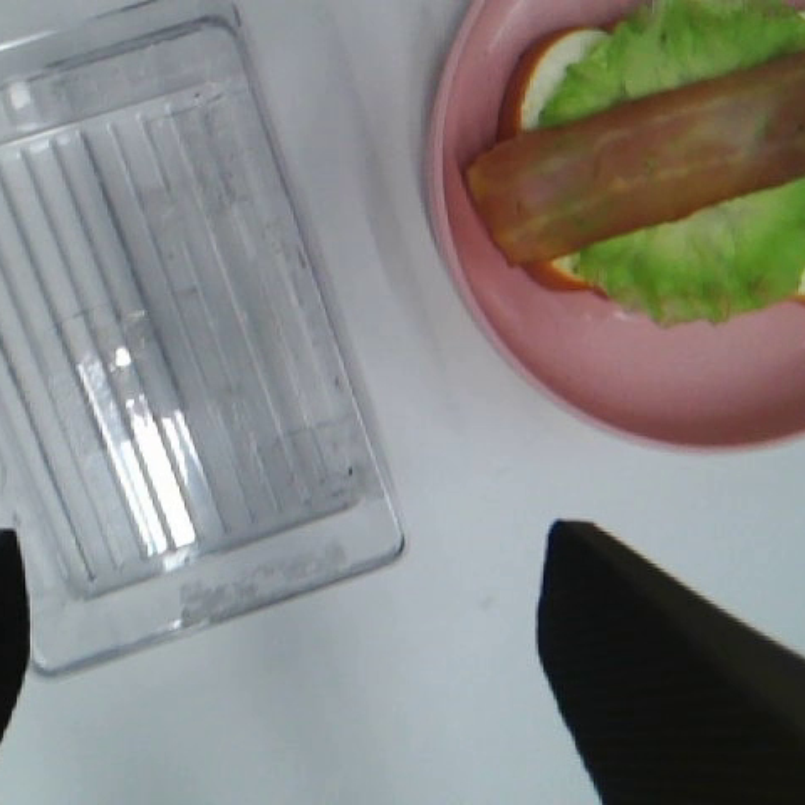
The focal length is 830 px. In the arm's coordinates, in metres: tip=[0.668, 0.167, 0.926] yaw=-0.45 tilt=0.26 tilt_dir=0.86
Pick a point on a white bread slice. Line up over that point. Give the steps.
White bread slice: at (547, 59)
Spot straight below the gripper: (236, 391)
Gap right in the picture ≈ 0.108 m
Gap up in the picture ≈ 0.121 m
Picture right, in the arm's axes = (cos(yaw), sin(yaw)) = (cos(-0.45), sin(-0.45)) = (0.900, -0.435)
Picture up, in the arm's axes = (-sin(yaw), cos(yaw)) = (0.435, 0.900)
Move = gap right * picture right + gap up * picture up = 0.108 * (0.900, -0.435) + 0.121 * (0.435, 0.900) = (0.150, 0.062) m
Target = tip + move = (0.668, 0.167) + (0.150, 0.062) = (0.818, 0.229) m
Length of the move = sqrt(0.150^2 + 0.062^2) = 0.162 m
Already lined up (within 0.02 m)? 0.162 >= 0.02, so no
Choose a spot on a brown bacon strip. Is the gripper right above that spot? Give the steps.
Brown bacon strip: at (666, 155)
Spot straight below the gripper: (236, 391)
Gap right in the picture ≈ 0.143 m
Gap up in the picture ≈ 0.087 m
Picture right, in the arm's axes = (cos(yaw), sin(yaw)) = (cos(-0.45), sin(-0.45)) = (0.900, -0.435)
Picture up, in the arm's axes = (-sin(yaw), cos(yaw)) = (0.435, 0.900)
Move = gap right * picture right + gap up * picture up = 0.143 * (0.900, -0.435) + 0.087 * (0.435, 0.900) = (0.167, 0.016) m
Target = tip + move = (0.668, 0.167) + (0.167, 0.016) = (0.835, 0.183) m
Length of the move = sqrt(0.167^2 + 0.016^2) = 0.168 m
Lined up (within 0.02 m)? 0.168 >= 0.02, so no
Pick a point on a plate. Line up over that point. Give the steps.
Plate: at (700, 384)
Spot straight below the gripper: (236, 391)
Gap right in the picture ≈ 0.180 m
Gap up in the picture ≈ 0.005 m
Picture right, in the arm's axes = (cos(yaw), sin(yaw)) = (cos(-0.45), sin(-0.45)) = (0.900, -0.435)
Picture up, in the arm's axes = (-sin(yaw), cos(yaw)) = (0.435, 0.900)
Move = gap right * picture right + gap up * picture up = 0.180 * (0.900, -0.435) + 0.005 * (0.435, 0.900) = (0.164, -0.074) m
Target = tip + move = (0.668, 0.167) + (0.164, -0.074) = (0.832, 0.093) m
Length of the move = sqrt(0.164^2 + (-0.074)^2) = 0.180 m
Already lined up (within 0.02 m)? 0.180 >= 0.02, so no
